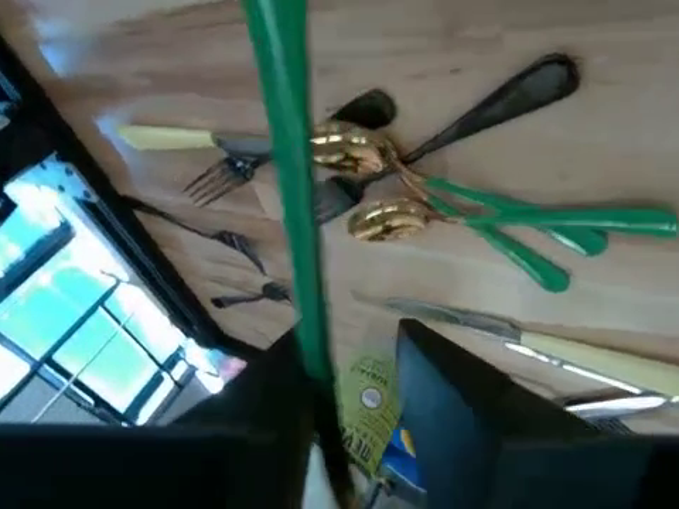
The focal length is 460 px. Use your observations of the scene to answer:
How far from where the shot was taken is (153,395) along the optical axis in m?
3.786

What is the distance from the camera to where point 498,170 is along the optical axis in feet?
0.801

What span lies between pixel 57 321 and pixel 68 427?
3.694 metres

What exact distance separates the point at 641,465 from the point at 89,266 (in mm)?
3719

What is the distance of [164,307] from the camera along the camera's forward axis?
2.256 ft

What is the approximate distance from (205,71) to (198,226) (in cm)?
20.5

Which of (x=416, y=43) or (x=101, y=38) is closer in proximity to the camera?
(x=416, y=43)

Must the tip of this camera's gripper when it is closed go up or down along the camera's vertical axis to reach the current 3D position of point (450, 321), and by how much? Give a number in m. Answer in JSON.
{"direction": "down", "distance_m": 0.034}

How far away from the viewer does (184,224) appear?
0.482 m

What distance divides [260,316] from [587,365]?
1.195 ft

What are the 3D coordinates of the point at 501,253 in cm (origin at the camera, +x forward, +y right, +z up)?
(28.7, 10.0, 0.0)

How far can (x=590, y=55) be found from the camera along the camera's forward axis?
7.25 inches

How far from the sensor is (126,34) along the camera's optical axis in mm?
308

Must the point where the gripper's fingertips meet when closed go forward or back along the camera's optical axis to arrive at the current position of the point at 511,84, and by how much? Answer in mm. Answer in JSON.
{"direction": "forward", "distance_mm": 97}

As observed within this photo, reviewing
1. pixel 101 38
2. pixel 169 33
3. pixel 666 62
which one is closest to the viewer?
pixel 666 62

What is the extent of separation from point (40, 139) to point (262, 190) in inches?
9.78

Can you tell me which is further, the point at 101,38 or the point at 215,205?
the point at 215,205

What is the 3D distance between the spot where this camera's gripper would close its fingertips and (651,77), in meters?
0.160

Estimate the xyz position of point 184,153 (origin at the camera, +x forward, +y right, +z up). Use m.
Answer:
(0.380, -0.131, 0.085)

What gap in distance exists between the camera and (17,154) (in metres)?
0.418

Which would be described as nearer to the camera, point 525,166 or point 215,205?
point 525,166

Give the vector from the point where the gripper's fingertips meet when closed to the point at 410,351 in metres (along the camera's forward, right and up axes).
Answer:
(-0.018, 0.009, 0.001)

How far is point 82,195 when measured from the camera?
507 millimetres

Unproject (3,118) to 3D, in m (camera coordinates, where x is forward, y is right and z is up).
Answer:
(0.419, -0.321, 0.130)

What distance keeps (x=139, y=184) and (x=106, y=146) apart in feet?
0.158

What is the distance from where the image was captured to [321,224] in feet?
1.170

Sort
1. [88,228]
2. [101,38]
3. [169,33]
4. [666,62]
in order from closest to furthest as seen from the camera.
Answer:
[666,62], [169,33], [101,38], [88,228]
